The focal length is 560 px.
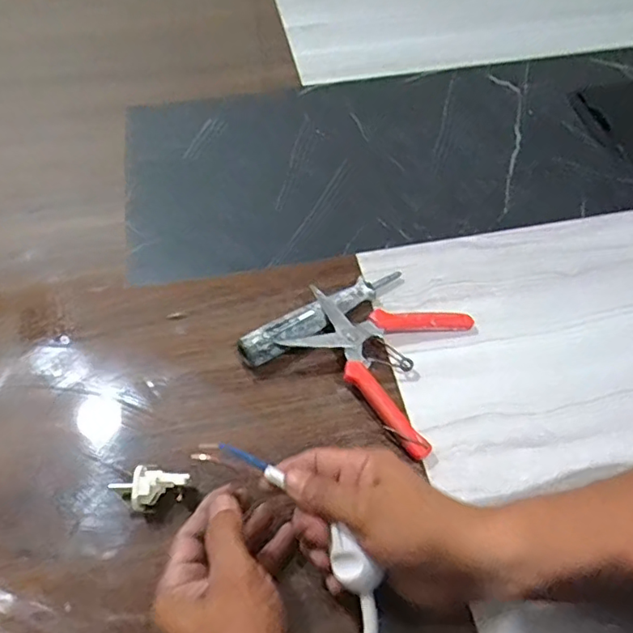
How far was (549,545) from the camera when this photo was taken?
1.060 feet

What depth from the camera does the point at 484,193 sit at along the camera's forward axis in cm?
61.5

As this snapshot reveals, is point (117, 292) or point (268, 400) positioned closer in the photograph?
point (268, 400)

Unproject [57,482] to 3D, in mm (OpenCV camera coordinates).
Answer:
(-199, 128, 432)

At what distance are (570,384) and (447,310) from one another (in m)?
0.120

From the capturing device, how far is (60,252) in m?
0.575

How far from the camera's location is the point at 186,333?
50.7cm

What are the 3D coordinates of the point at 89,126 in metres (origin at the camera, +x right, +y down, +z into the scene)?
(-0.305, -0.255, 0.753)

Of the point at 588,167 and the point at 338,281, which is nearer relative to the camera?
the point at 338,281

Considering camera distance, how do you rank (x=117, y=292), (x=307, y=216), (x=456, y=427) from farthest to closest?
1. (x=307, y=216)
2. (x=117, y=292)
3. (x=456, y=427)

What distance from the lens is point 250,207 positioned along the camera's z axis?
24.35 inches

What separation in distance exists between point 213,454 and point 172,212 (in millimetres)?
315

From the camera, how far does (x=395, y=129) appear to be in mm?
689

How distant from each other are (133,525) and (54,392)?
140 millimetres

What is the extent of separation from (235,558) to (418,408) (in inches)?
8.11

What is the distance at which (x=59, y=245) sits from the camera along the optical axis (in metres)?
0.583

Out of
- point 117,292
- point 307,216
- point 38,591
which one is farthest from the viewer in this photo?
point 307,216

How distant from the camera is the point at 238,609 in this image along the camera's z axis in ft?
0.956

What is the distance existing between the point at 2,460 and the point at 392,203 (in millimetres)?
439

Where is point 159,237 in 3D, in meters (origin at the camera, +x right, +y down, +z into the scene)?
(-0.164, -0.083, 0.587)

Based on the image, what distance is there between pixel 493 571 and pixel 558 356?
23.5cm

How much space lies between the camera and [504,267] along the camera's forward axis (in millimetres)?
544

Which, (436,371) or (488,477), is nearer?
(488,477)
